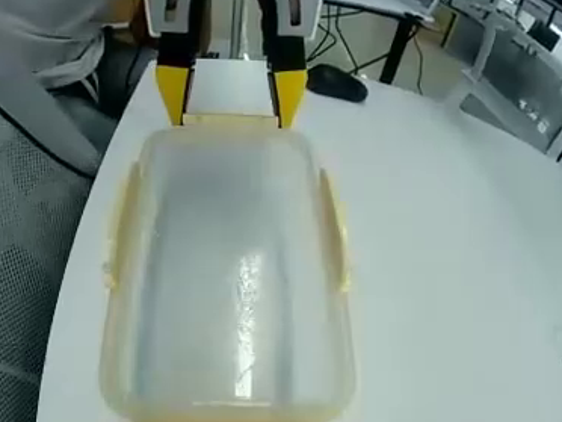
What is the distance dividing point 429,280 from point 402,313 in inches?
2.12

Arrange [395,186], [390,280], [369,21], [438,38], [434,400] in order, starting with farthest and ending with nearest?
1. [438,38]
2. [369,21]
3. [395,186]
4. [390,280]
5. [434,400]

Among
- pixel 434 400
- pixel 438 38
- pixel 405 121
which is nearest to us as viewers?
pixel 434 400

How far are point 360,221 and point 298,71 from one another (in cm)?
17.0

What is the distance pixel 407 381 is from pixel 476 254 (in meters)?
0.19

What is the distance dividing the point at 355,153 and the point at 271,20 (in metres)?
0.23

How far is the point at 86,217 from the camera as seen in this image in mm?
258

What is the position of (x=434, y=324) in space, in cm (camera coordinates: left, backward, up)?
(-14.7, -26.0, -9.6)

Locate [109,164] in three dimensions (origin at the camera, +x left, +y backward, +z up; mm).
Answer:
(179, -303, 56)

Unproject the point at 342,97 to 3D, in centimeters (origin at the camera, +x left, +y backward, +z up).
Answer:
(-9.6, -45.3, 17.1)

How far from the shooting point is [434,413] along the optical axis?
209 millimetres

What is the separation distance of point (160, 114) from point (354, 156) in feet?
0.79

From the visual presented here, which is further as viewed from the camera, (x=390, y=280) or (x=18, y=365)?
(x=390, y=280)

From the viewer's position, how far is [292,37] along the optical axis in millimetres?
179

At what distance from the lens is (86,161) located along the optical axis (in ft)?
1.00

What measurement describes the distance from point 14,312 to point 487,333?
451 millimetres

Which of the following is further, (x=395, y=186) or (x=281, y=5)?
(x=395, y=186)

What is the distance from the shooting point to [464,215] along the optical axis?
1.183 feet

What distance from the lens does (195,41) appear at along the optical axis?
0.569 ft

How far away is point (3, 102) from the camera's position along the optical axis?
19.7 centimetres

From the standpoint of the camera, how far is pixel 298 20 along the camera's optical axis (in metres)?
0.17

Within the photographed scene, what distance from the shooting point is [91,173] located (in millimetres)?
312
